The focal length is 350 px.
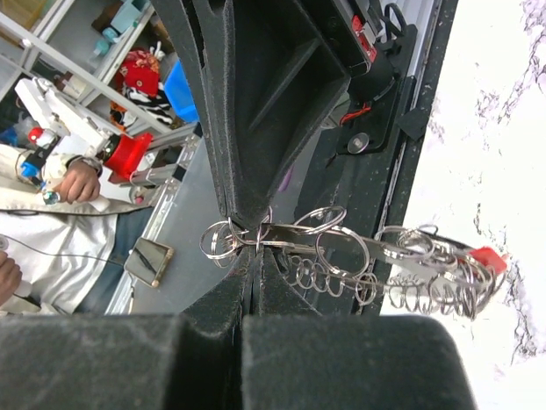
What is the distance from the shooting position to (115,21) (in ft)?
6.322

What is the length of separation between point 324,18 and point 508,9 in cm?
36.4

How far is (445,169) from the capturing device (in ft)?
1.108

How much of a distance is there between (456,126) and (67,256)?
0.984 meters

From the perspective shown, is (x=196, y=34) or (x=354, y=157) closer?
(x=196, y=34)

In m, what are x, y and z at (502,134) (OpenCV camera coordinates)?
(0.210, -0.064, 0.313)

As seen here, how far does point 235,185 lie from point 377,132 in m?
0.332

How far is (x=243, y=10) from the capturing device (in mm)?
127

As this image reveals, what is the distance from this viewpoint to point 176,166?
2.513ft

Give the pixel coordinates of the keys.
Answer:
(379, 247)

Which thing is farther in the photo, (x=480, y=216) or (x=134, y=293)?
(x=134, y=293)

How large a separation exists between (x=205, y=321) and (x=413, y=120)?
39.1 centimetres

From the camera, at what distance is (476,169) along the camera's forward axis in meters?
0.316

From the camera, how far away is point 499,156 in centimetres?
30.6

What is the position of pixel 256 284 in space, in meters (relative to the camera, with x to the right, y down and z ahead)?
(-0.005, 0.023, 0.101)

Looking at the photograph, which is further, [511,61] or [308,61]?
[511,61]

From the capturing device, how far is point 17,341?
0.032m

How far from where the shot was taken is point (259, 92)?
13.4cm
